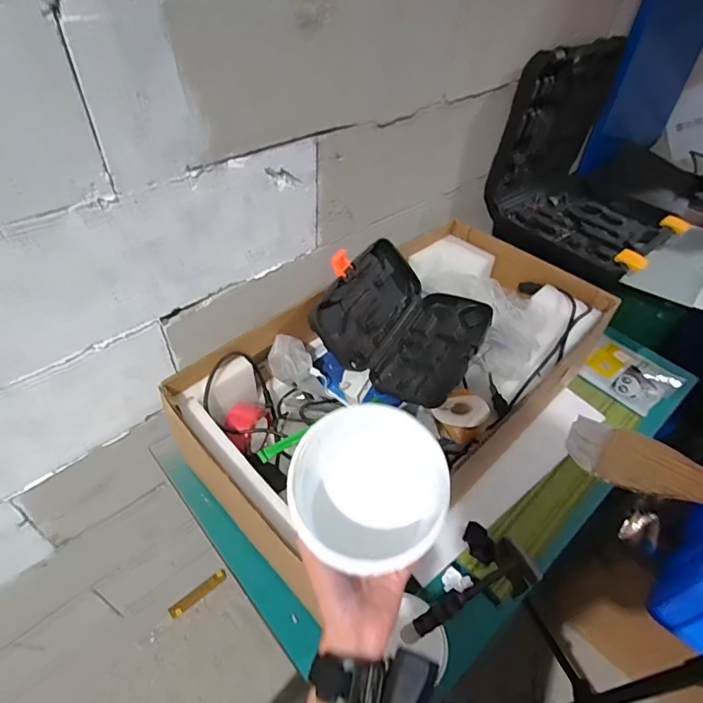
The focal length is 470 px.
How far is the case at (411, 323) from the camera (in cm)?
82.1
